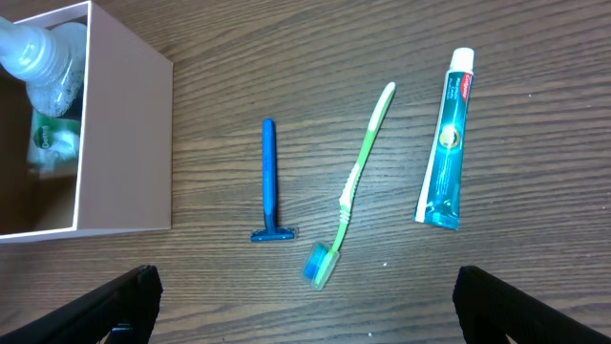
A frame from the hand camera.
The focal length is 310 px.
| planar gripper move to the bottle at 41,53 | 19 cm left; 6 cm up |
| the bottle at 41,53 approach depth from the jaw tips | 16 cm |
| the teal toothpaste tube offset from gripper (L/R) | 10 cm right |
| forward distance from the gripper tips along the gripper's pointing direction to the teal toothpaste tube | 14 cm |
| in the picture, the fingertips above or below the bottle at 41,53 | below |
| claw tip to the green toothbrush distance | 17 cm |
